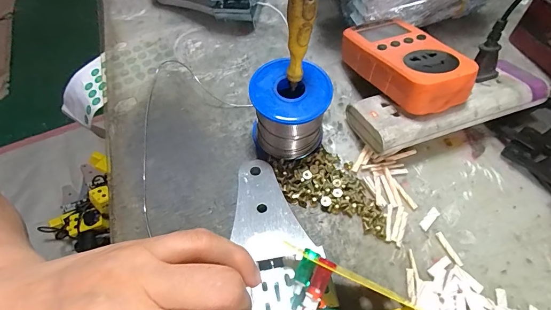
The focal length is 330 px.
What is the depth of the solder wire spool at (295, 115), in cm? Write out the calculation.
Edges: (287, 58), (287, 159)
Real span ≈ 8.7 cm
Apparent span = 159 − 58 = 101 px
Depth = focal length × real span / apparent span = 330 × 8.7 / 101 = 28.4 cm
